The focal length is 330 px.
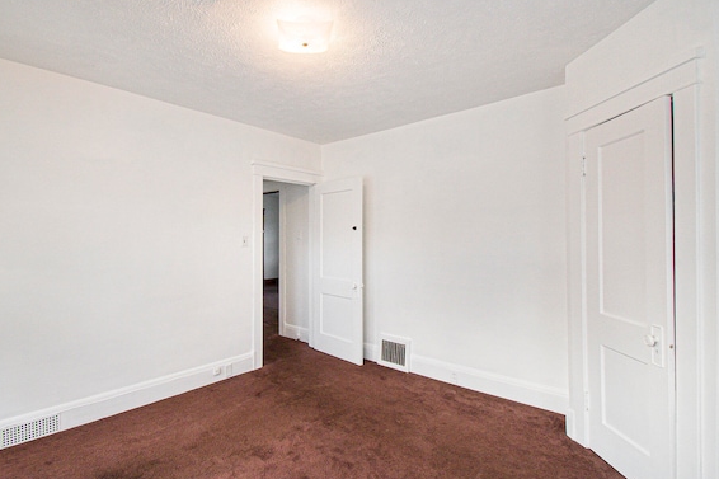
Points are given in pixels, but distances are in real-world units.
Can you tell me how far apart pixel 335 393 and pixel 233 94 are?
2.79 metres

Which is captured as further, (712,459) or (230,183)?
(230,183)

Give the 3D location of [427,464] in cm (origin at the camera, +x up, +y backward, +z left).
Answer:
(-141, -209, -43)

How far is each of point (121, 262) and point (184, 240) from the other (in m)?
0.53

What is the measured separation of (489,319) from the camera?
305cm

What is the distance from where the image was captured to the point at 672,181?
5.38ft

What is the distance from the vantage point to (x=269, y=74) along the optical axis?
2489 mm

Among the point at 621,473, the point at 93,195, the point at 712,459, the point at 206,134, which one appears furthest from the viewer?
the point at 206,134

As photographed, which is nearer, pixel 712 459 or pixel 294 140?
pixel 712 459

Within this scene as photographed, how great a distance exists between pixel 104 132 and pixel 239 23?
1.65 metres

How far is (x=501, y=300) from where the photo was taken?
298 cm

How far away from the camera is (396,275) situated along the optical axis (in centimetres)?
375

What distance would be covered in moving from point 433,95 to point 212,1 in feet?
5.95

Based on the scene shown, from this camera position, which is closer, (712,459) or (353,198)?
(712,459)

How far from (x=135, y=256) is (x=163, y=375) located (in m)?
1.09

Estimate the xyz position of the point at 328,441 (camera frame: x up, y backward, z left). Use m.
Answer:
(-1.41, -2.35, 0.21)

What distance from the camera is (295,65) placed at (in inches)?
92.4

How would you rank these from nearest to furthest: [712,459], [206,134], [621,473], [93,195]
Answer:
1. [712,459]
2. [621,473]
3. [93,195]
4. [206,134]

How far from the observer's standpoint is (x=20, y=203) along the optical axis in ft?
7.79

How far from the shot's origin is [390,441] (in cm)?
234

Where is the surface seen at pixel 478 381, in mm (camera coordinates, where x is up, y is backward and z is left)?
(-1329, -3113, -1115)

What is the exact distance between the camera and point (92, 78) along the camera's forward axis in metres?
2.58

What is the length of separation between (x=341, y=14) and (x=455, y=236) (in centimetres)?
216
